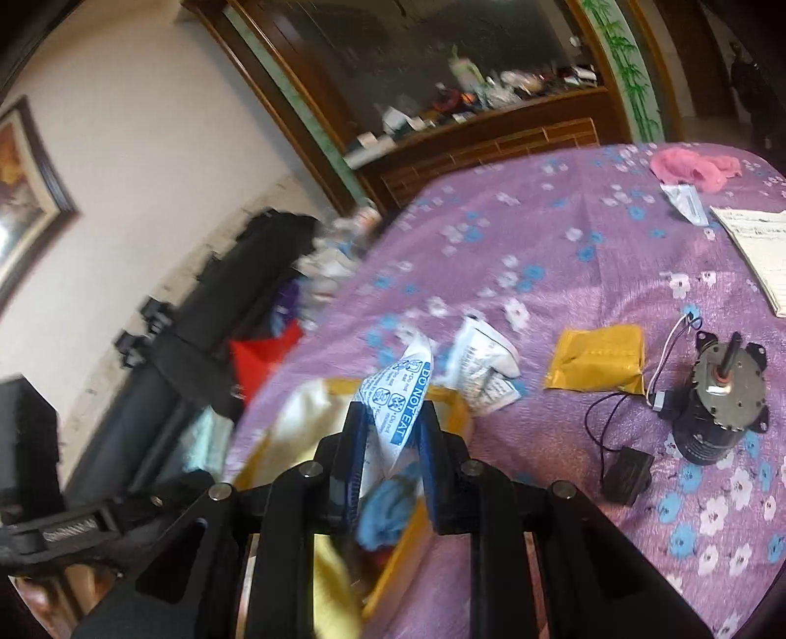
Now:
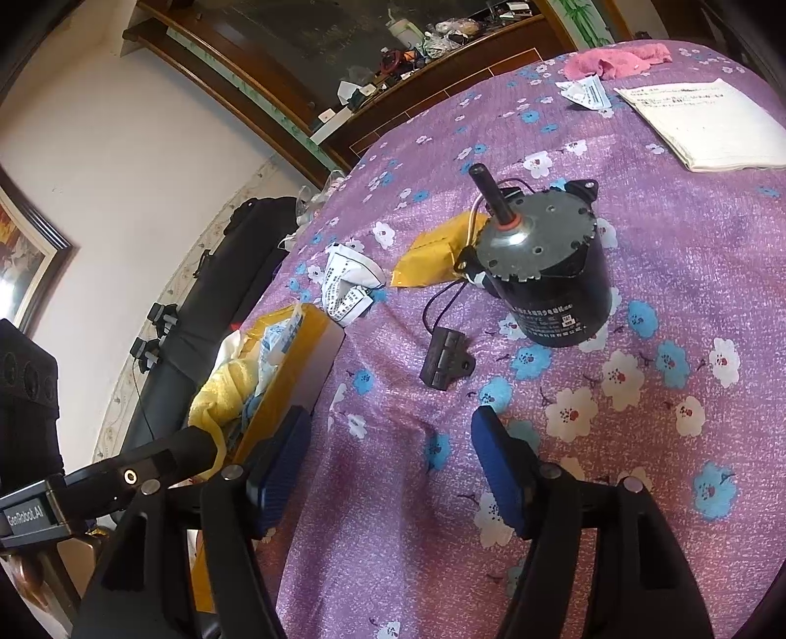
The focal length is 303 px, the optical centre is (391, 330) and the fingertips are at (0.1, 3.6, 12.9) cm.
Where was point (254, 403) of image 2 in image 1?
[393, 507]
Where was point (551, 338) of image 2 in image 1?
[705, 461]
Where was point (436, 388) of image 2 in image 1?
[617, 502]
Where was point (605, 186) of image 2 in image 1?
[724, 319]
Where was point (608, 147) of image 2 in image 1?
[729, 283]
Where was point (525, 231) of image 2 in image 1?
[730, 384]
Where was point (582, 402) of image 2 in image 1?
[719, 506]
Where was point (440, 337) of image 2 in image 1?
[636, 460]
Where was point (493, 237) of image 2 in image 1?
[710, 384]
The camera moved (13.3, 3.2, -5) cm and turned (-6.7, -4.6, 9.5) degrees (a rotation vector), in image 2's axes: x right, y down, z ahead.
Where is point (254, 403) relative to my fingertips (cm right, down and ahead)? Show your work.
Same point in image 1: (393, 507)
Lens distortion: too large to triangulate
Depth: about 22.2 cm
Right of the camera: about -11.1 cm
Down from the camera: about 5.9 cm
From the fingertips = (right, down, depth) - fingertips = (-11.1, 5.9, 22.2) - (0.1, 3.6, 12.9) = (-11.2, 2.3, 9.3) cm
Would closing now pinch that exact spot? no
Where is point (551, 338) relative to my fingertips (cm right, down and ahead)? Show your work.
Same point in image 1: (705, 461)
Lens distortion: too large to triangulate
Depth: about 13.0 cm
Right of the camera: about 7.6 cm
Down from the camera: about 0.4 cm
From the fingertips = (right, down, depth) - fingertips = (7.6, 0.4, 13.0) - (0.1, 3.6, 12.9) = (7.5, -3.2, 0.1) cm
Would closing now pinch that exact spot? no
